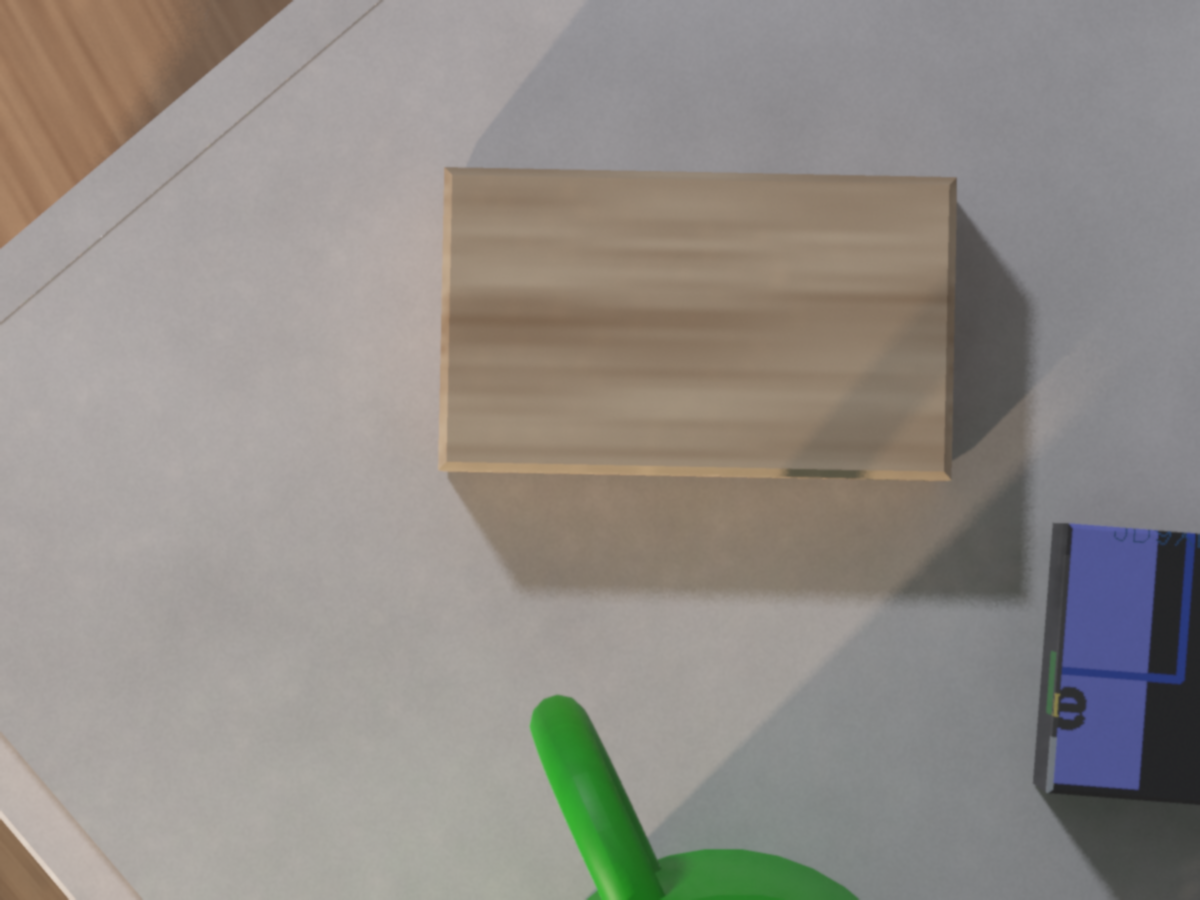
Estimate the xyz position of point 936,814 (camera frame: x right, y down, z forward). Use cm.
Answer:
(6.1, 6.7, 91.0)

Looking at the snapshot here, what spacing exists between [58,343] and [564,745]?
0.471 feet

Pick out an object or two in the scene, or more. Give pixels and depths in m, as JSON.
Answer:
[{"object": "block", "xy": [697, 324], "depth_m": 0.882}]

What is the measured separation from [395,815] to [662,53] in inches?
5.81

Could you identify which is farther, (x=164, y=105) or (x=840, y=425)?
(x=164, y=105)

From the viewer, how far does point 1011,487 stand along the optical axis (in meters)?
0.91

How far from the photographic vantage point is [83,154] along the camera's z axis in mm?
1365

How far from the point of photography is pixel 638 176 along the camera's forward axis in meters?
0.88

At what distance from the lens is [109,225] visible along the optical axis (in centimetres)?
91.1

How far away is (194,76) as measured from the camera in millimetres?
1366

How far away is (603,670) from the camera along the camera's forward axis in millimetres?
910

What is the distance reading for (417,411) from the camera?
2.988 feet

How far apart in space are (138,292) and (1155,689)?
198 millimetres

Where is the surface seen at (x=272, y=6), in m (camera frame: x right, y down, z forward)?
(-0.090, -0.122, 1.366)

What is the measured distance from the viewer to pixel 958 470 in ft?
2.99

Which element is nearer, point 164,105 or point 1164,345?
point 1164,345

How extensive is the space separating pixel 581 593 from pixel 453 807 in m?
0.05
